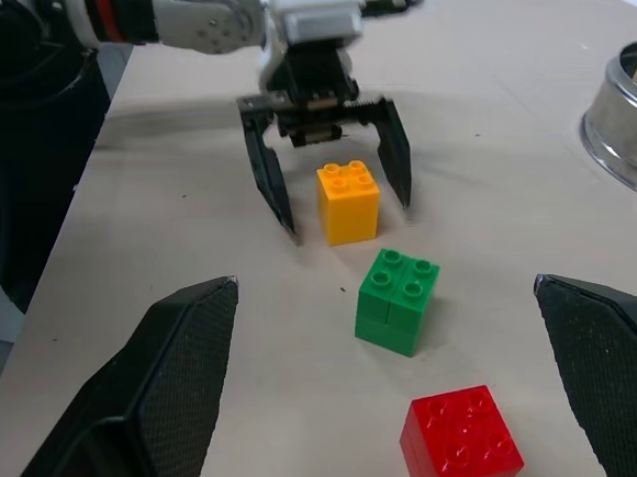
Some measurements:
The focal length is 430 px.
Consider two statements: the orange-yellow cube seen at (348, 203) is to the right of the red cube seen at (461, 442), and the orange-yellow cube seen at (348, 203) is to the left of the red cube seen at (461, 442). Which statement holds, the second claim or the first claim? the second claim
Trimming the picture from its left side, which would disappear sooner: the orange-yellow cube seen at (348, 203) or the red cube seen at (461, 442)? the orange-yellow cube
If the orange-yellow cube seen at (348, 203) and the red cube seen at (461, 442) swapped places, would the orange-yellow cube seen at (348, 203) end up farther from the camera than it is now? no
